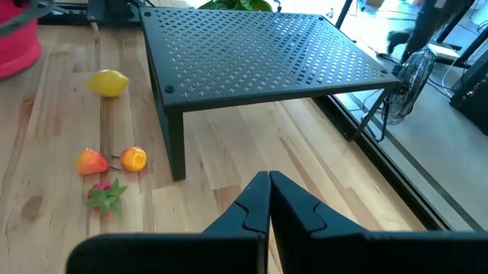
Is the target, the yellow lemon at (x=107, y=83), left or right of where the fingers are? Left
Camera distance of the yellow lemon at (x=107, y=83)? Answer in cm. 39.1 centimetres
